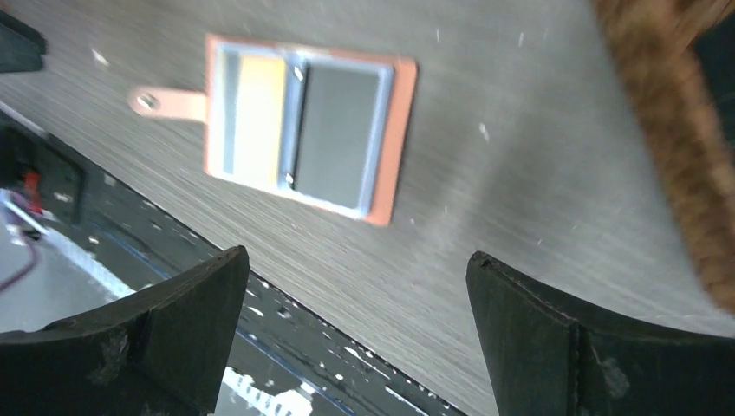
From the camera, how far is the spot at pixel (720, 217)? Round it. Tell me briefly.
13 centimeters, roughly.
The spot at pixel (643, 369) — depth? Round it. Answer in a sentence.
It's roughly 6 centimeters from the lens.
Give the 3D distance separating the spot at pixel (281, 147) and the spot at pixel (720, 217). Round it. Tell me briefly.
Roughly 23 centimeters.
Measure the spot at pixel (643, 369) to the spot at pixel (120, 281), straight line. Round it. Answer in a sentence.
They're about 44 centimeters apart.
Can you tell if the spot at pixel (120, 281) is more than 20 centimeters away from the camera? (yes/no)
Yes.
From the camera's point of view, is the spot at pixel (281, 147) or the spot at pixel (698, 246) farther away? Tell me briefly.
The spot at pixel (281, 147).
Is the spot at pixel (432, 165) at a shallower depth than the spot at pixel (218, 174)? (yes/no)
Yes.
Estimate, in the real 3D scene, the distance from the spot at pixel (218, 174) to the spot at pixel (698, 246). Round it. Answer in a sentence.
The distance is about 29 centimeters.
